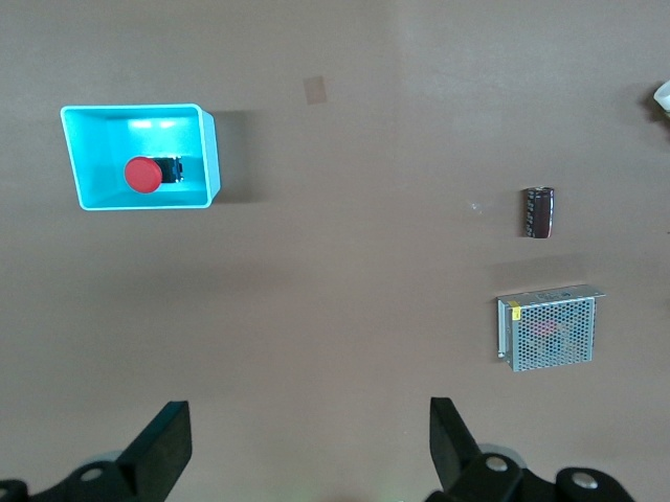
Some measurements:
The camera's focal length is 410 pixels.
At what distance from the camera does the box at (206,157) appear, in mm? It's roughly 431mm from the lens.
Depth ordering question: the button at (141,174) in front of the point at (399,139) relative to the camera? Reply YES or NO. YES.
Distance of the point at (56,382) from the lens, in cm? Around 58.1cm.
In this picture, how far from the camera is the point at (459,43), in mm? The depth is 463mm.
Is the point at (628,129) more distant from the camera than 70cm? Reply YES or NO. NO.
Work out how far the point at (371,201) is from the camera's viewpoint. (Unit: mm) 515mm.
